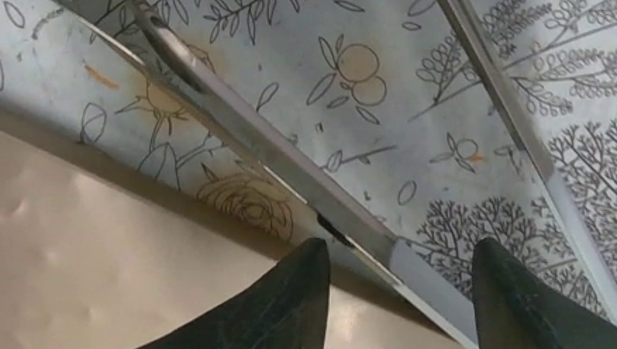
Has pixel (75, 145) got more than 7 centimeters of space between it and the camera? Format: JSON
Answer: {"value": true}
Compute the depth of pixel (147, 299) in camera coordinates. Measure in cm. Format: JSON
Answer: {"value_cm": 18.1}
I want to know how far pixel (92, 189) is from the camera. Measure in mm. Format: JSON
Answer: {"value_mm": 170}
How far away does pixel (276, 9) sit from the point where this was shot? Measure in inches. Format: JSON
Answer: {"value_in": 5.9}
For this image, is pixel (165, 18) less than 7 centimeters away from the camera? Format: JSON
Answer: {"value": false}
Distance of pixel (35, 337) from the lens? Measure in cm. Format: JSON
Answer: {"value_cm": 18.8}
